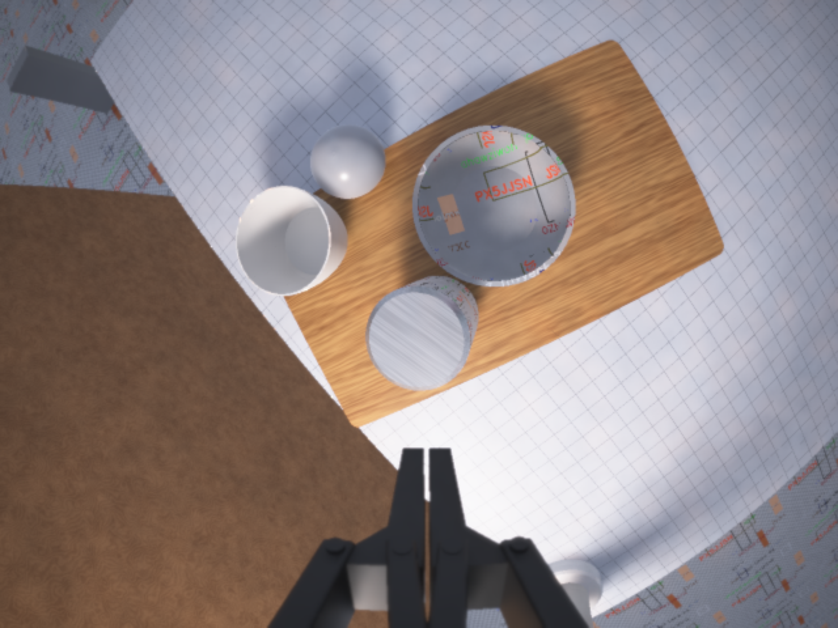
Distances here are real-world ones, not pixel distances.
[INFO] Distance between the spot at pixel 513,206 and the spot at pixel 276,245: 23cm
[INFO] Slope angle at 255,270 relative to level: 85 deg
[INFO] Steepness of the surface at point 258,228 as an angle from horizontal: 82 deg
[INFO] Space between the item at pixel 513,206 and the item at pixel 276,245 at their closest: 6cm
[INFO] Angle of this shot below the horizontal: 76 deg
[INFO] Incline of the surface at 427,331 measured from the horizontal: 0 deg
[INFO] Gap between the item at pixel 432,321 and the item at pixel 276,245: 6cm
